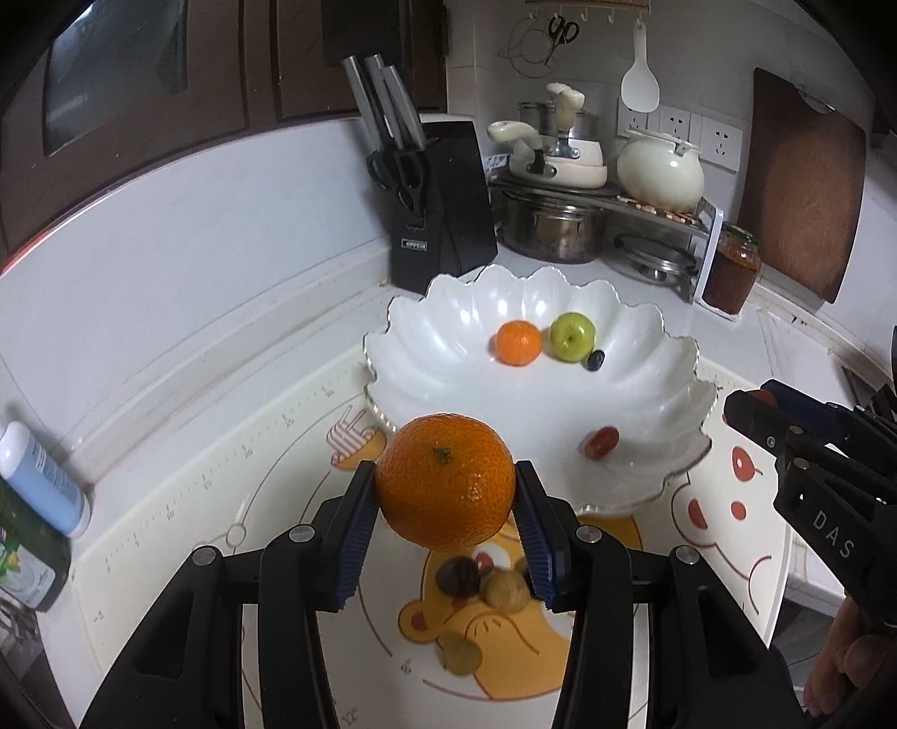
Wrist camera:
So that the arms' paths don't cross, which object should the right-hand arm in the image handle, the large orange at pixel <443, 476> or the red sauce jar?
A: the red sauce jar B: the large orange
A
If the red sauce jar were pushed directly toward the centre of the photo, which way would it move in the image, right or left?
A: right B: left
B
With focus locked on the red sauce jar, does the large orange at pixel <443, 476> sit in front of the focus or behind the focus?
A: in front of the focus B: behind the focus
A
